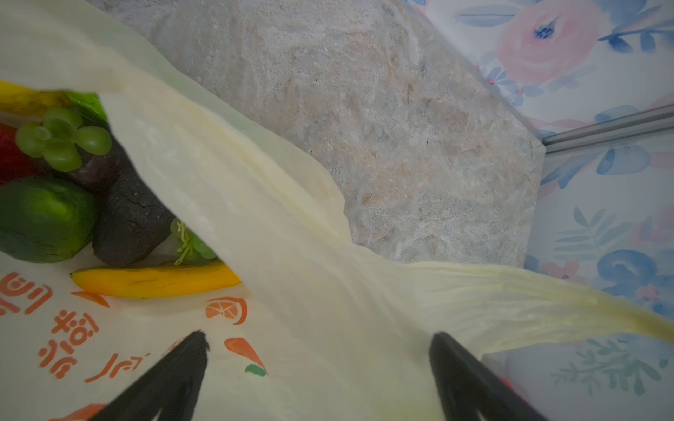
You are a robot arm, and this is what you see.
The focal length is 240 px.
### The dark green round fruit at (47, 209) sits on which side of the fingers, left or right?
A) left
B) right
A

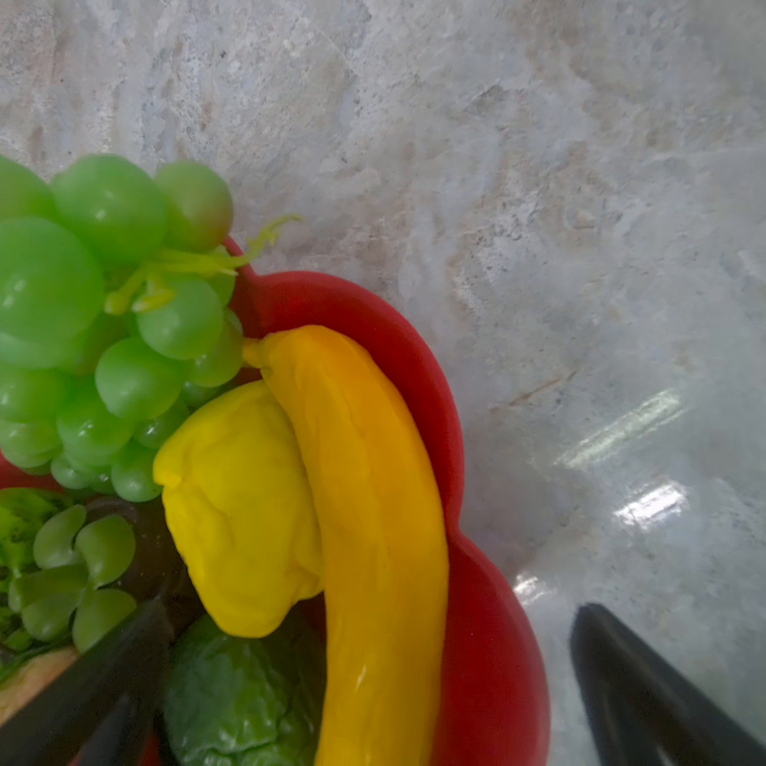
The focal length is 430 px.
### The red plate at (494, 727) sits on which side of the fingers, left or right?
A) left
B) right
B

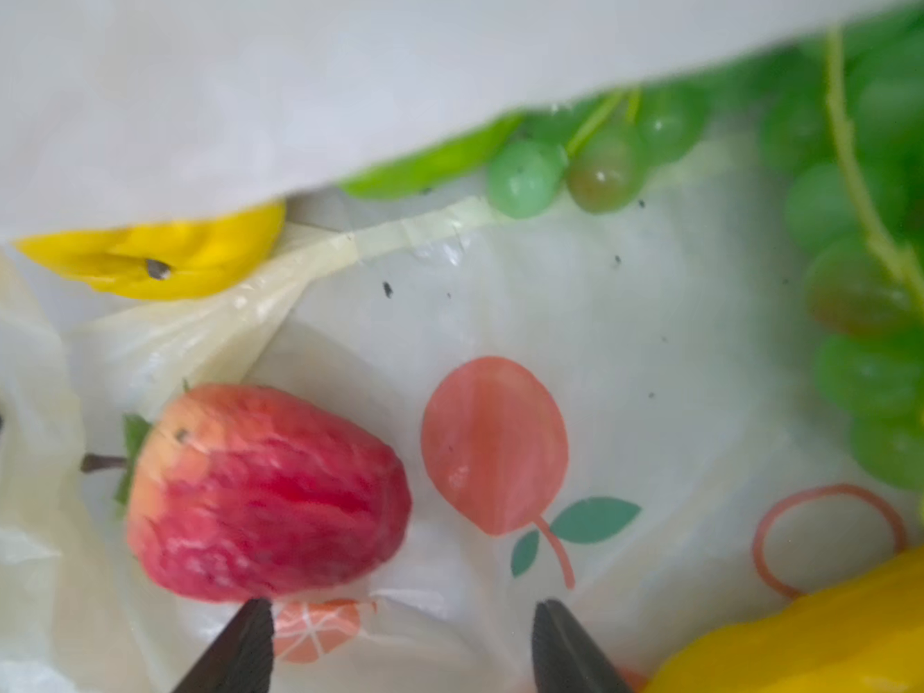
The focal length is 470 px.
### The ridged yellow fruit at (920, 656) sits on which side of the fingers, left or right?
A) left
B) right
B

